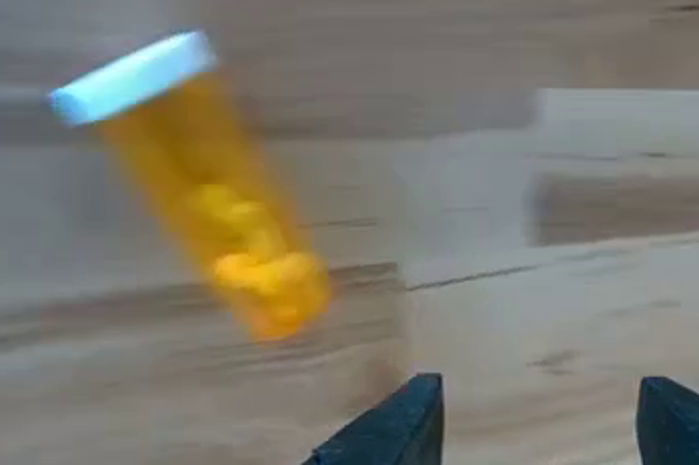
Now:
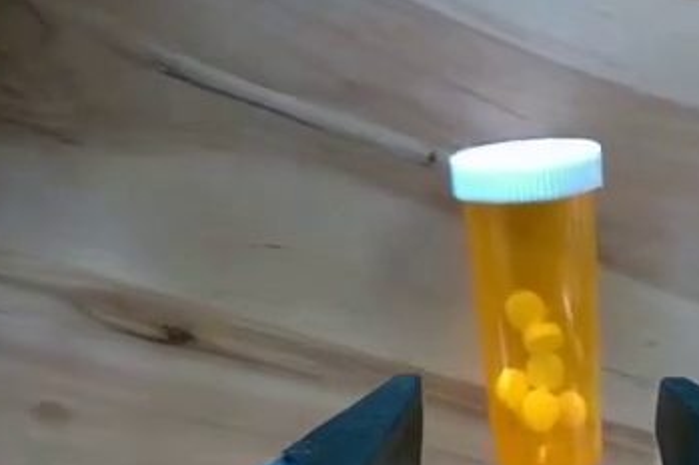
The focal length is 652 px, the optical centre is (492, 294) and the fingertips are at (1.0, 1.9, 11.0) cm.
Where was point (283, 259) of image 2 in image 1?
out of view
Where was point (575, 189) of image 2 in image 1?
[178, 76]
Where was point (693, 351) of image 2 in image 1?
[386, 182]
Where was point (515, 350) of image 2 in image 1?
[220, 238]
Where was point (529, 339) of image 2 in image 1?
[231, 223]
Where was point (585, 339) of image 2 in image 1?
[271, 205]
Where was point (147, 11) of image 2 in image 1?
out of view
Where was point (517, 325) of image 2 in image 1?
[209, 216]
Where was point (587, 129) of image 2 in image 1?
[187, 22]
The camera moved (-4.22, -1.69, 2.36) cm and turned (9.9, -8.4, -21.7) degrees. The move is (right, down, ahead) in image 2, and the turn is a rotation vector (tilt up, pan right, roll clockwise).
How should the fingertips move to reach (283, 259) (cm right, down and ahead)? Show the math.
Same point in image 1: out of view, so can't triangulate
Depth by eye ≈ 13.1 cm
Right of the camera = (x - centre x) × depth / focal length = (283 - 492) × 13.1 / 652 = -4.2 cm
Down from the camera = (y - centre y) × depth / focal length = (259 - 294) × 13.1 / 652 = -0.7 cm
From the fingertips = (right, down, depth) - fingertips = (-4.2, -0.7, 13.1) - (1.0, 1.9, 11.0) = (-5.2, -2.6, 2.1) cm
Is that point where the fingertips would close? no
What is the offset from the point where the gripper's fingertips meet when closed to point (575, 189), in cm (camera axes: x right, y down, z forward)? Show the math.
Same point in image 1: (178, 76)
Lens distortion: small
Without the rotation = (178, 76) rotated by (-9.9, 8.4, 21.7) degrees = (370, 128)
Disparity in x = 370 - 575 = -205 px
Pixels from centre = 370 - 492 = -122 px
Depth = (focal length × move right - pixels from centre × move ahead) / disparity = (652 × (-4.22) - (-122) × 2.36) / (-205) = (-2751.44 - (-287.92)) / (-205) = -2463.52 / (-205) = 12.0 cm
Right of the camera = (x - centre x) × depth / focal length = (575 - 492) × 12.0 / 652 = 1.5 cm
Down from the camera = (y - centre y) × depth / focal length = (189 - 294) × 12.0 / 652 = -1.9 cm
From the fingertips = (right, down, depth) - fingertips = (1.5, -1.9, 12.0) - (1.0, 1.9, 11.0) = (0.5, -3.8, 1.0) cm
Is that point where the fingertips would close? no
